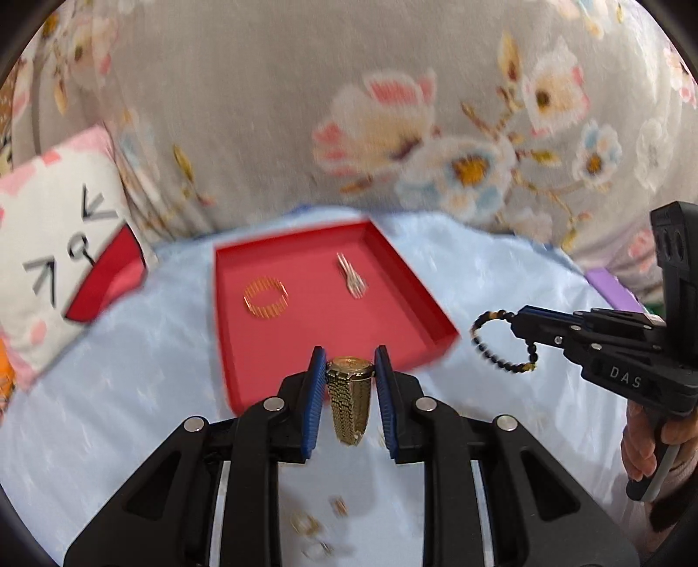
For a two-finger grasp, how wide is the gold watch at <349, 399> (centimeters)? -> Approximately 1.9 centimeters.
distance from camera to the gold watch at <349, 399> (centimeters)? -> Approximately 11.4 centimeters.
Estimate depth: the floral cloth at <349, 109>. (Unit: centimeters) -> Approximately 31.9 centimeters.
